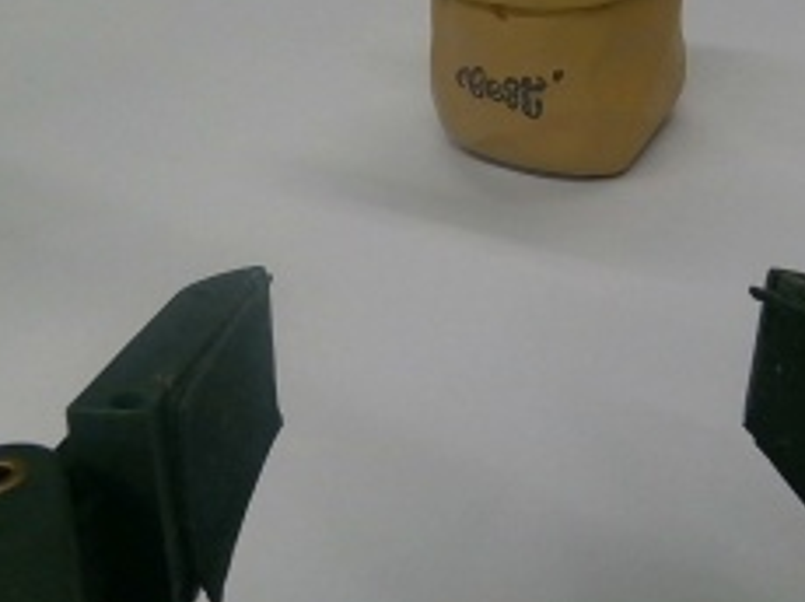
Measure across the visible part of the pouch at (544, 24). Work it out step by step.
Physical size ≈ 7.5 cm
Endpoints: (432, 24), (680, 24)
Size in the image = 680 - 432 = 248 px
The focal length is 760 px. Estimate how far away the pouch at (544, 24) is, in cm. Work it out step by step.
Distance = focal length · physical size / size in the image = 760 · 7.5 / 248 = 23.0 cm
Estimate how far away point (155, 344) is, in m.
0.079
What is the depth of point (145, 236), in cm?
26.8
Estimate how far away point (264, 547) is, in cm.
17.0
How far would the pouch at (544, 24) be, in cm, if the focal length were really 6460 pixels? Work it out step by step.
Distance = focal length · physical size / size in the image = 6460 · 7.5 / 248 = 195.4 cm
